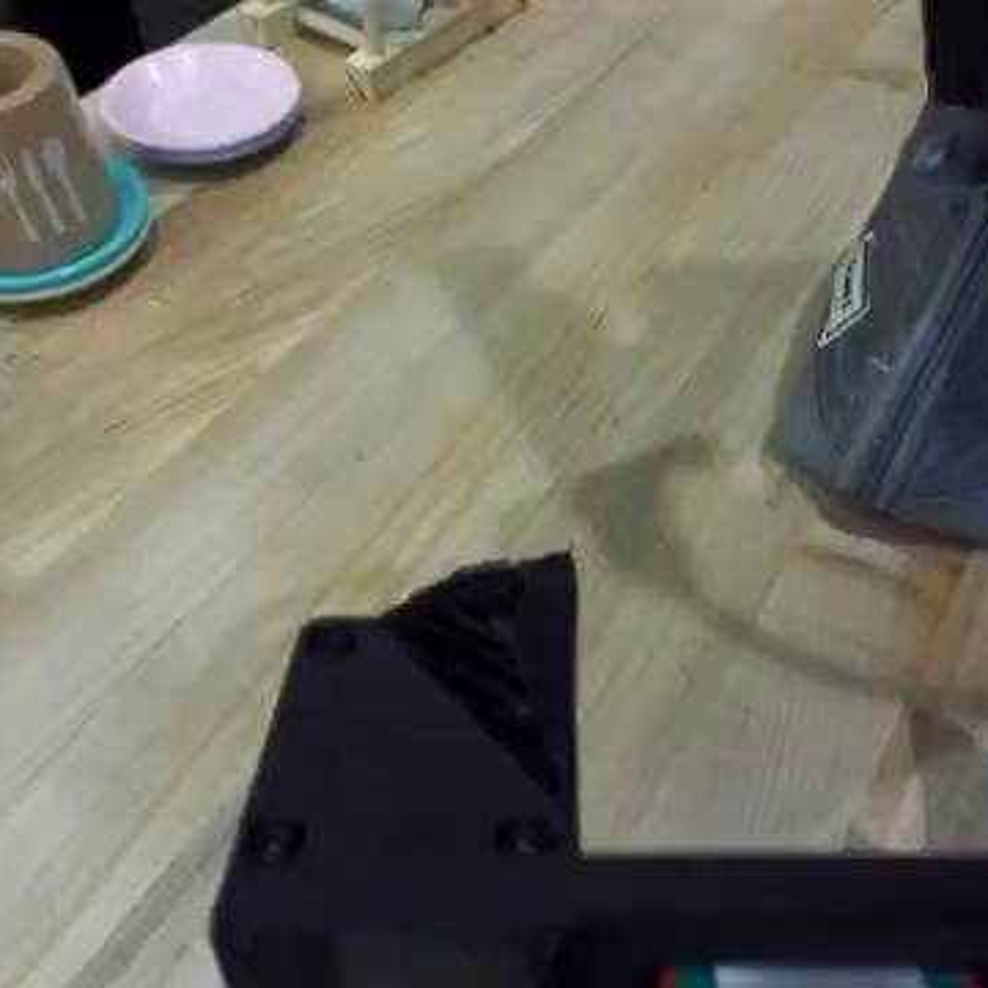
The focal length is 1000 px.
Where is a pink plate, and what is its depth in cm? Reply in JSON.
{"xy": [193, 97], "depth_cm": 41.5}
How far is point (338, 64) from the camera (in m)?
0.451
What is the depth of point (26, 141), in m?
0.315
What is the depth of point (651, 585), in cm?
29.0
